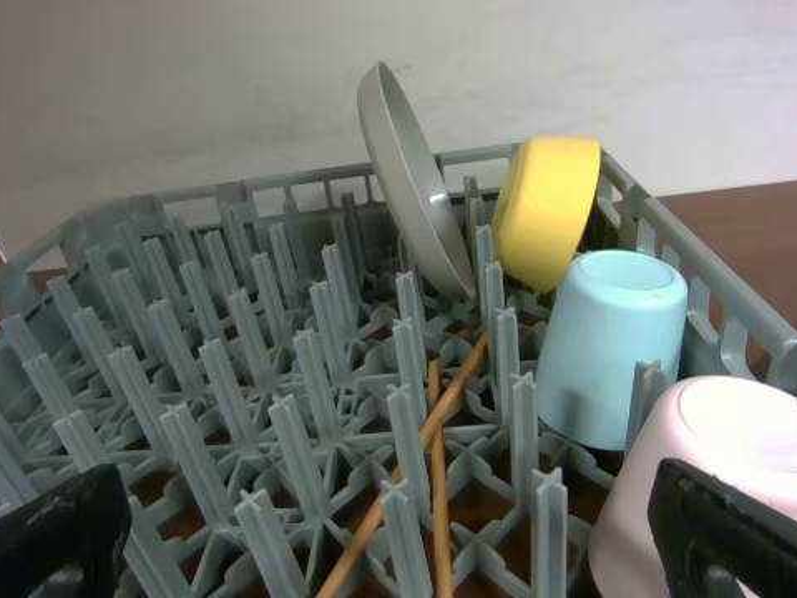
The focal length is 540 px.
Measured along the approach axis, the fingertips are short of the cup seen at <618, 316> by 15.0 cm.
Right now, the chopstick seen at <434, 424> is 20.6 cm from the gripper tips.
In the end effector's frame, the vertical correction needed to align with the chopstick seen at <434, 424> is 12.0 cm down.
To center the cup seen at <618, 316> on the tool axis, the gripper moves 10.5 cm to the right and 4.4 cm down.
